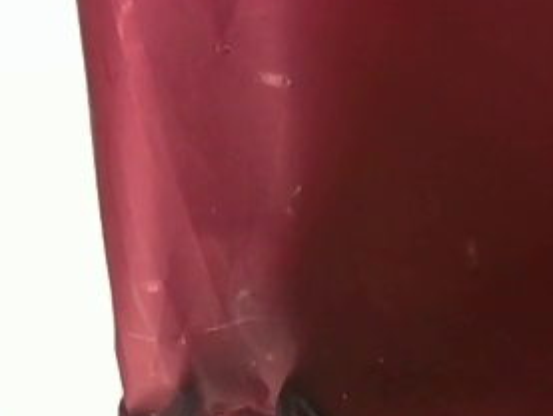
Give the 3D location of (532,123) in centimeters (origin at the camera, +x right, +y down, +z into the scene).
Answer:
(3.9, -1.3, 12.6)

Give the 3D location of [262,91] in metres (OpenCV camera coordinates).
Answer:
(-0.003, -0.019, 0.136)

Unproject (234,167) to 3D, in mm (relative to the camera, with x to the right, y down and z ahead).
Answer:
(-8, -7, 142)

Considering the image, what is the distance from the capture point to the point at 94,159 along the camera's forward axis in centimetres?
15.3

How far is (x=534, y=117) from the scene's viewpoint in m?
0.125

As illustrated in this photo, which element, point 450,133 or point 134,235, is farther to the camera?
point 134,235

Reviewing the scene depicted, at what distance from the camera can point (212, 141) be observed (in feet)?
0.467

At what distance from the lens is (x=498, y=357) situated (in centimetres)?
13.9

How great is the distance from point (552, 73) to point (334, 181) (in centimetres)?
3.8

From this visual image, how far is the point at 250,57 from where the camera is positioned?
13.5 centimetres

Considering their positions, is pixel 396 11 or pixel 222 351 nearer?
pixel 396 11

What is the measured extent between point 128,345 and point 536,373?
0.081 m

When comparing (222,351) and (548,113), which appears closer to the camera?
(548,113)

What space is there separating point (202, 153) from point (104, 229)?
0.095ft

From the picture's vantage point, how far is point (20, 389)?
0.643ft

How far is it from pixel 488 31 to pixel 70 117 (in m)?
0.078

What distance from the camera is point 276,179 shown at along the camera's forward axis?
5.48 inches

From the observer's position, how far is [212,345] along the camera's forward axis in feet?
0.498

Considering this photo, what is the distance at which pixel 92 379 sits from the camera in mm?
181

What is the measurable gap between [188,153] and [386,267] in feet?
0.135
